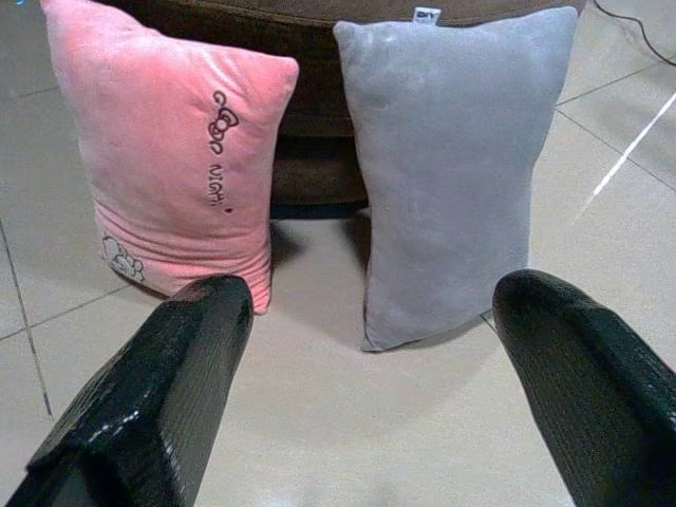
Q: The pink pillow at (x=170, y=148) closer than 100 centimeters to the lens? Format: JSON
A: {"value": true}
Q: Distance of the spot at (x=612, y=135) from the lens (centimetres)? Format: JSON
A: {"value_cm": 97.2}
Q: which one is more distant the spot at (x=210, y=66) or the spot at (x=546, y=335)
Format: JSON
A: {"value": "spot at (x=210, y=66)"}
